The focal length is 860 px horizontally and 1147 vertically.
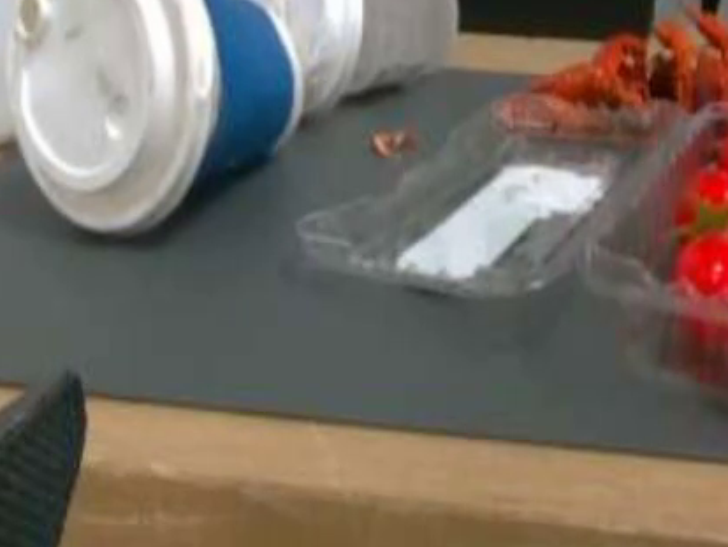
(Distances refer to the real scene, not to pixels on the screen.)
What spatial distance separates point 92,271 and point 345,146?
6.46 inches

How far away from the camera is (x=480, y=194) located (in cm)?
37.5

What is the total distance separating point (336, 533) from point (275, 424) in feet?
0.104

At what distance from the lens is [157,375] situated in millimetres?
247

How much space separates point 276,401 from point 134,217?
0.345 feet

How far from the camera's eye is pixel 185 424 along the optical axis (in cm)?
23.0

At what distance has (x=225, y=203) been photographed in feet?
1.196

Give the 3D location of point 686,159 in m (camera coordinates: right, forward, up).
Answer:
(0.131, 0.351, 0.035)

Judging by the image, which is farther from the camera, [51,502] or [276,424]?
[276,424]

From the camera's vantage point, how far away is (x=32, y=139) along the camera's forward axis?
317 mm

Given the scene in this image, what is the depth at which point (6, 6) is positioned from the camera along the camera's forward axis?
38.5 cm

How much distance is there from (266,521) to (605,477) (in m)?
0.087

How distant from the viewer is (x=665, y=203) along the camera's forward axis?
32.3 centimetres

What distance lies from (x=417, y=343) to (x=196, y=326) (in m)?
0.071

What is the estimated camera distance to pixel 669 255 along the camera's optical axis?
0.314 metres

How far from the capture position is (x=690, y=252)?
27.2 centimetres

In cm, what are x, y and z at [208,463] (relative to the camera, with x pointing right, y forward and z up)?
(-4.0, 21.7, -3.6)

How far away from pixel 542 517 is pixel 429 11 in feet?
1.183

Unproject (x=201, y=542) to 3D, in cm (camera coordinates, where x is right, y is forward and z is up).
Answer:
(-4.2, 21.8, -5.2)
